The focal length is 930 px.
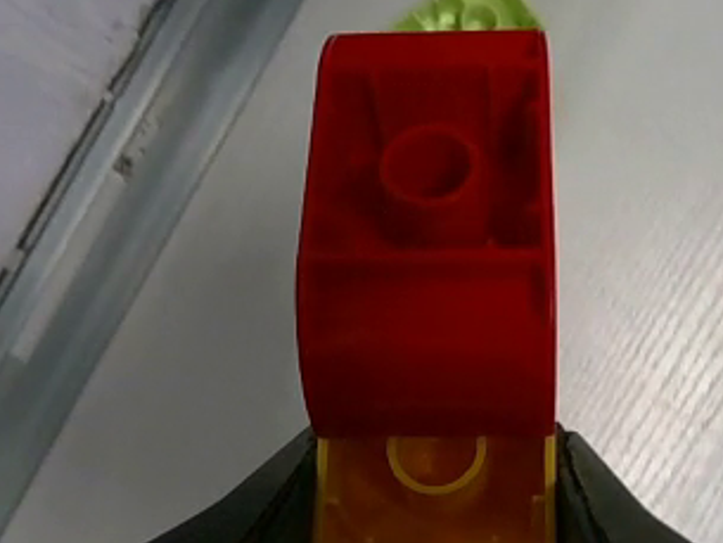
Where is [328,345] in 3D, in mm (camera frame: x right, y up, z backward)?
(-4, -9, -116)

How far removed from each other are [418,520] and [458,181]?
45 mm

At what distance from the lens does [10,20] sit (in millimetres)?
345

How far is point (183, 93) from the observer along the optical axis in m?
0.35

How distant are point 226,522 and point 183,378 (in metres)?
0.23

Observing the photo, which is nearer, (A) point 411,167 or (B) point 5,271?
(A) point 411,167

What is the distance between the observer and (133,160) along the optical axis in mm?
347

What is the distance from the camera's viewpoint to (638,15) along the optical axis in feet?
1.08

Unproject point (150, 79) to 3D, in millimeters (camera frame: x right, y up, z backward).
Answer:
(-73, 67, -346)

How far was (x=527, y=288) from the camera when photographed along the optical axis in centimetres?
11.4

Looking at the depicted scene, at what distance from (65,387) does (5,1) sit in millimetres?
135

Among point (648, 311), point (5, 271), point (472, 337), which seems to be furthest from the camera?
point (5, 271)

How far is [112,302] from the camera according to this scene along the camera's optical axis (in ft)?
1.11

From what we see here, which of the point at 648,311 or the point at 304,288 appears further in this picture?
the point at 648,311

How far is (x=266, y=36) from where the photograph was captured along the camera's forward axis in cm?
34.3

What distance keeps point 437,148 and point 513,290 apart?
0.02 m

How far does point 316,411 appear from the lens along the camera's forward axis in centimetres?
12.1

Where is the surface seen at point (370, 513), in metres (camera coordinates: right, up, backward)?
(0.001, -0.032, -0.121)

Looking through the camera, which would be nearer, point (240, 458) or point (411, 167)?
point (411, 167)

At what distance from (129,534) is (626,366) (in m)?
0.18

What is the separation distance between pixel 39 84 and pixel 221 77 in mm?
61

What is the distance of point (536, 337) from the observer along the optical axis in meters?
0.11

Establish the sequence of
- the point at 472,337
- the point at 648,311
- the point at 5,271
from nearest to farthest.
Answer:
the point at 472,337 < the point at 648,311 < the point at 5,271
